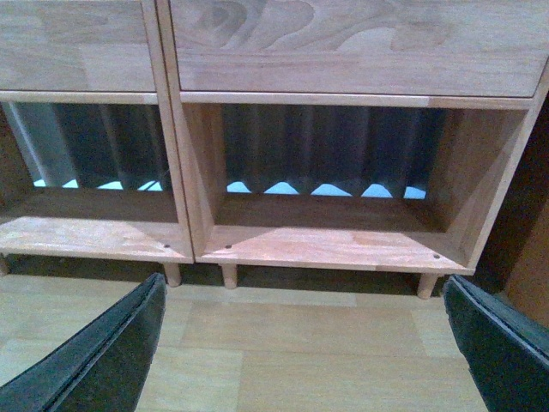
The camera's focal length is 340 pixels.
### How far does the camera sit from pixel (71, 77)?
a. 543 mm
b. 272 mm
a.

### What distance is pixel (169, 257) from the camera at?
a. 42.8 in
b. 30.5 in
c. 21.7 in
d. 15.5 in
b.

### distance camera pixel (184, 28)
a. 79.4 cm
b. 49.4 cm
b.

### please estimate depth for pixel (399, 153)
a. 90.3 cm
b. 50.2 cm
a.

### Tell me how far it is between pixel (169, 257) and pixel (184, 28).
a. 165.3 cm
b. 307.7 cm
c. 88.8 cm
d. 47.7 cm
d.

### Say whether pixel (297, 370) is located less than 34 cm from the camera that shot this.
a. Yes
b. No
b.

